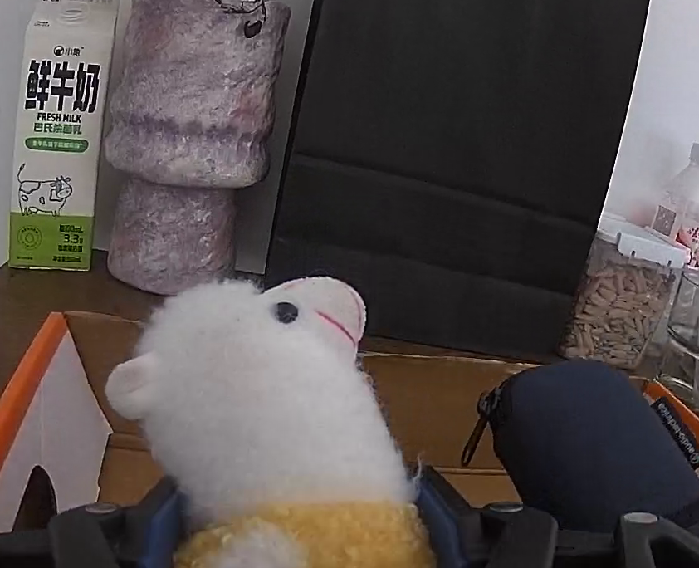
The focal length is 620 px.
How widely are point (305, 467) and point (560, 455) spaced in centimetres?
9.7

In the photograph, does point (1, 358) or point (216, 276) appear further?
point (216, 276)

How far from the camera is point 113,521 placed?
96 mm

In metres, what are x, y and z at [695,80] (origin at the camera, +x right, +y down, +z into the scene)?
(0.368, -0.219, 0.560)

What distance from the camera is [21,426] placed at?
189 millimetres

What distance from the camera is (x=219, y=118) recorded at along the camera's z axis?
428 millimetres

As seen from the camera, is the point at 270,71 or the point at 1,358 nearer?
the point at 1,358

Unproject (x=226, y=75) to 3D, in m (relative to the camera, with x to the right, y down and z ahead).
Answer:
(-0.086, -0.149, 0.419)

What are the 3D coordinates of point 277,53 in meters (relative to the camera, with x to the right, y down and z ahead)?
(-0.053, -0.177, 0.451)

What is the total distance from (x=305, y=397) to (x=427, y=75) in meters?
0.370

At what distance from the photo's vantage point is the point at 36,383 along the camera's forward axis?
0.212 metres

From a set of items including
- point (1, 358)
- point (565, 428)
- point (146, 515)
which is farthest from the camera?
point (1, 358)

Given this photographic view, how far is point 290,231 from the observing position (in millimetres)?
467

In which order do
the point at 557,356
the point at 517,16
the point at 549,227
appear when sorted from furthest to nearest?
the point at 557,356
the point at 549,227
the point at 517,16

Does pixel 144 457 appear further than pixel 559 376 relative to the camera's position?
Yes

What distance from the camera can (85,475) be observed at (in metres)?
0.240

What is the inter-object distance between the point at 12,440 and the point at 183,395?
3.59 inches

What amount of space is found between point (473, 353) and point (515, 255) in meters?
0.090

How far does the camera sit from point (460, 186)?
1.541 feet

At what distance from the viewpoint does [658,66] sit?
553 millimetres

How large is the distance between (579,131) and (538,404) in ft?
1.086

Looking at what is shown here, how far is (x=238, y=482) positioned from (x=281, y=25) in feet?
1.347

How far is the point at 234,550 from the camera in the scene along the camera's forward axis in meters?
0.099
